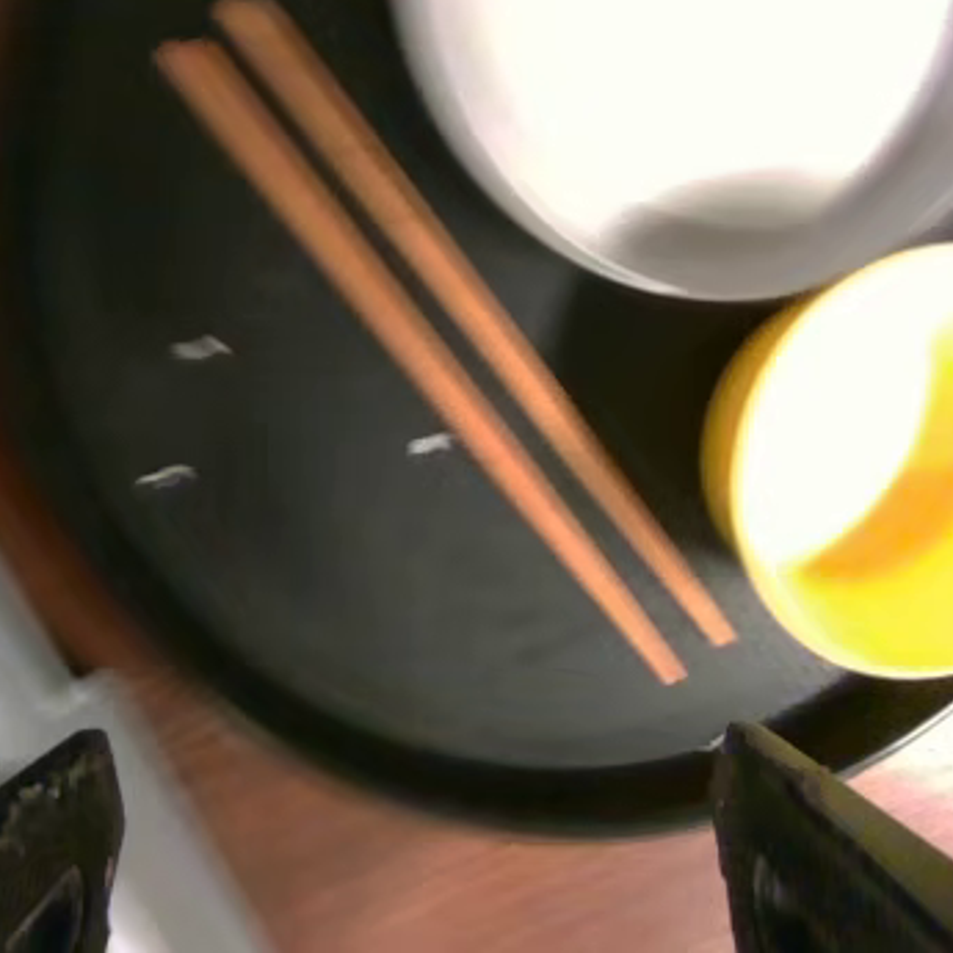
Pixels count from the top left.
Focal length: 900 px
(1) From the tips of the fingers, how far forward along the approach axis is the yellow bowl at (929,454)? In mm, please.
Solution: About 193 millimetres, forward only.
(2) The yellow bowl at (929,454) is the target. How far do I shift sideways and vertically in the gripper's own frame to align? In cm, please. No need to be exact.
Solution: Move the gripper 17 centimetres right and 6 centimetres down.
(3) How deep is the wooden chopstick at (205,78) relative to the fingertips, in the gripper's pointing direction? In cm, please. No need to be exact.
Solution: Estimated 19 centimetres.
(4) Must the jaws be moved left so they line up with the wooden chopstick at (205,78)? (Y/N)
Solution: Y
